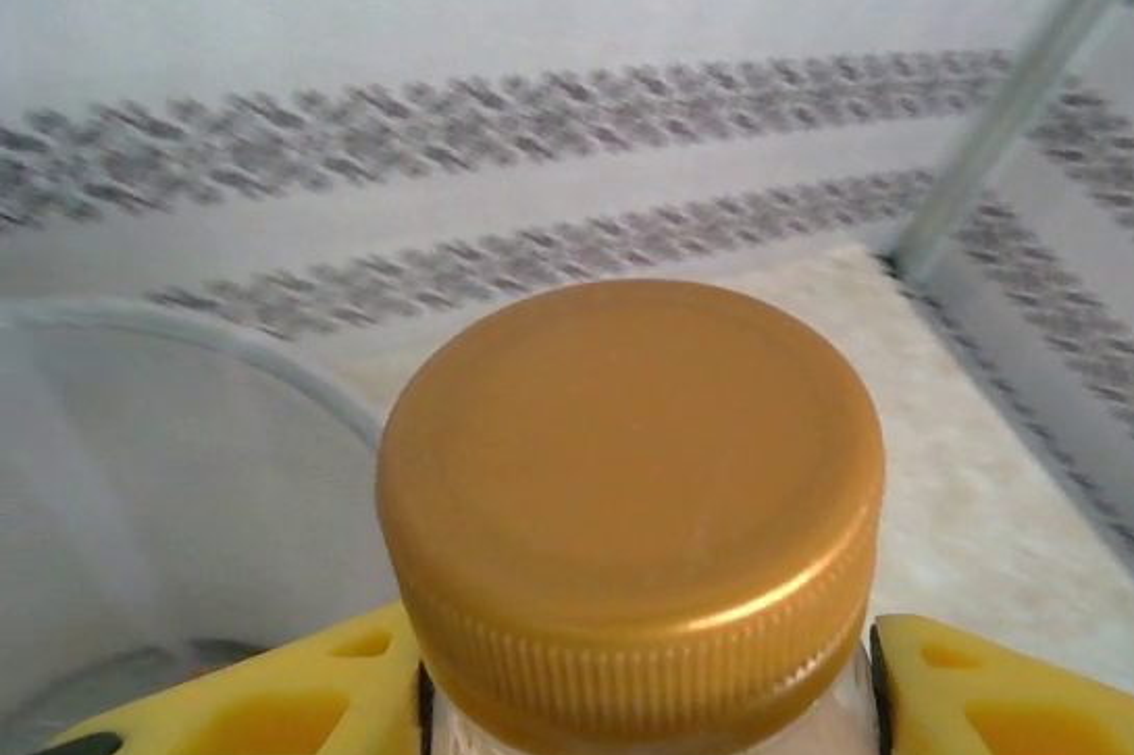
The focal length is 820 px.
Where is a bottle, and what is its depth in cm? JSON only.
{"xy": [631, 473], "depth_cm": 6.6}
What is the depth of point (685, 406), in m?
0.071
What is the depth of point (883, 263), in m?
0.902
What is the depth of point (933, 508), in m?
0.676
